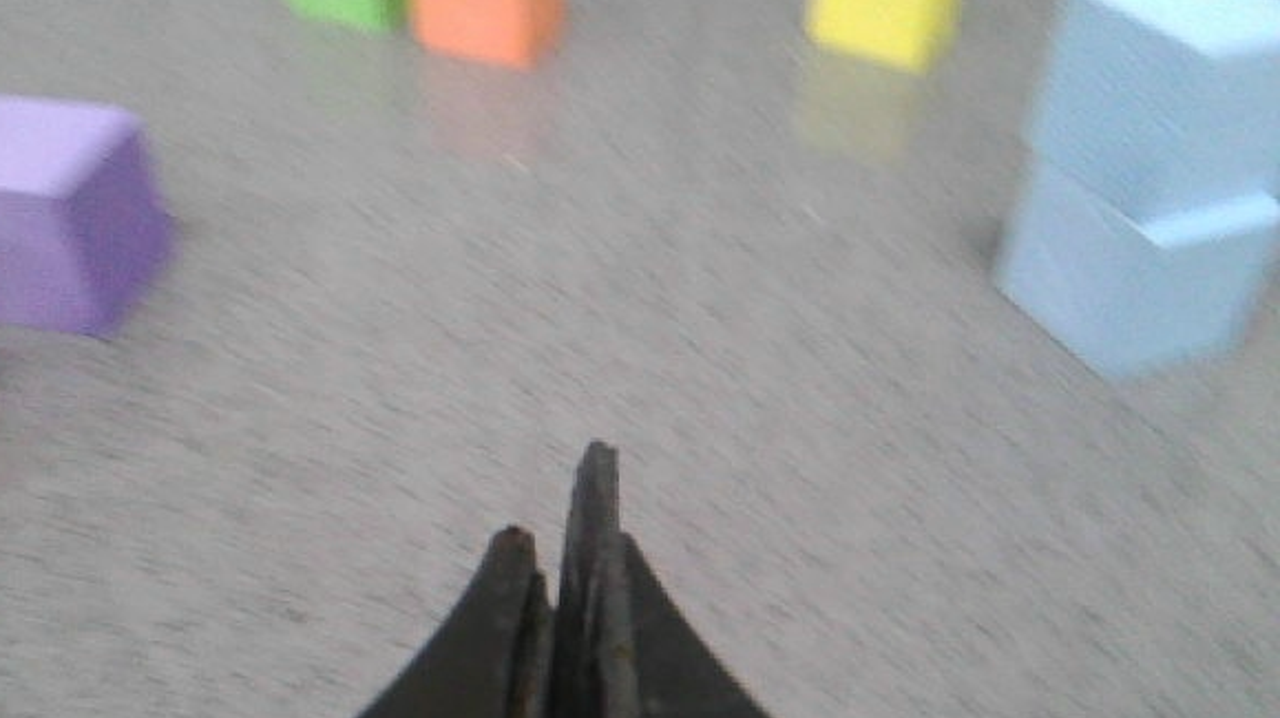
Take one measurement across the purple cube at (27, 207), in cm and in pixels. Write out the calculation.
Actual span ~ 8.4 cm
Edges: (16, 324), (38, 100)
Span in pixels = sqrt((38 - 16)**2 + (324 - 100)**2) = 225 px
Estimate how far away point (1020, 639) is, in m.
0.307
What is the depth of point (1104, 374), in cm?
39.3
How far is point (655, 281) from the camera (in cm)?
43.7
